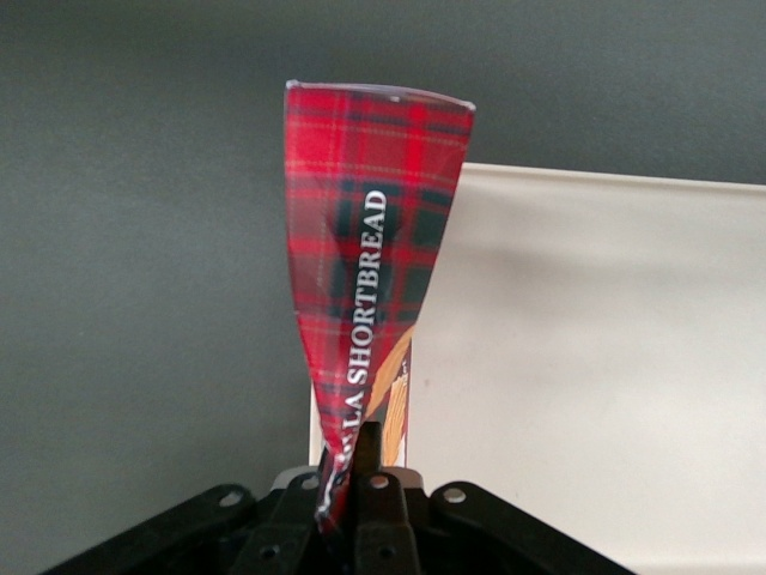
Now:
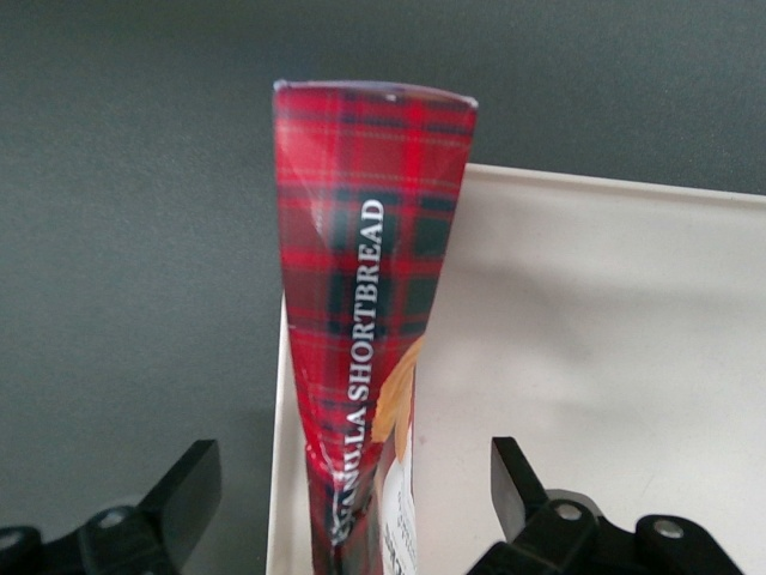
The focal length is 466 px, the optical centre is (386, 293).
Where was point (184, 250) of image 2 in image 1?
[210, 249]
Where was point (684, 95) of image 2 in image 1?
[640, 97]
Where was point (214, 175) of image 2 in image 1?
[234, 180]
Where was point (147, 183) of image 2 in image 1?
[174, 190]
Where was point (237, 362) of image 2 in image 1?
[261, 345]
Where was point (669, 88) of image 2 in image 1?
[627, 91]
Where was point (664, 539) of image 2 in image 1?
on the gripper
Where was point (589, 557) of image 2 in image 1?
on the gripper
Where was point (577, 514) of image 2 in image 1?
on the gripper
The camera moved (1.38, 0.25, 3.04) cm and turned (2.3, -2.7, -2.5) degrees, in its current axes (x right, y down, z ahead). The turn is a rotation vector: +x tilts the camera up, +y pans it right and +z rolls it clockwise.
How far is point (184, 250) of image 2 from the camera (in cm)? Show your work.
Same point in image 1: (210, 249)
Lens distortion: small
Corrected for the turn = (210, 249) rotated by (-2.3, 2.7, 2.5) degrees = (237, 261)
Disparity in x = 237 - 184 = 53 px
Pixels from centre = 237 - 386 = -149 px
Depth = (focal length * move right - pixels from centre * move ahead) / disparity = (466 * 1.38 - (-149) * 3.04) / 53 = (643.08 - (-452.96)) / 53 = 1096.04 / 53 = 20.7 cm
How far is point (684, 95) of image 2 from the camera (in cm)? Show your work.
Same point in image 1: (640, 97)
Lens distortion: small
Corrected for the turn = (640, 97) rotated by (-2.3, 2.7, 2.5) degrees = (673, 125)
Disparity in y = 125 - 95 = 30 px
Pixels from centre = 125 - 293 = -168 px
Depth = (focal length * move down - pixels from centre * move ahead) / disparity = (466 * 0.25 - (-168) * 3.04) / 30 = (116.5 - (-510.72)) / 30 = 627.22 / 30 = 20.9 cm
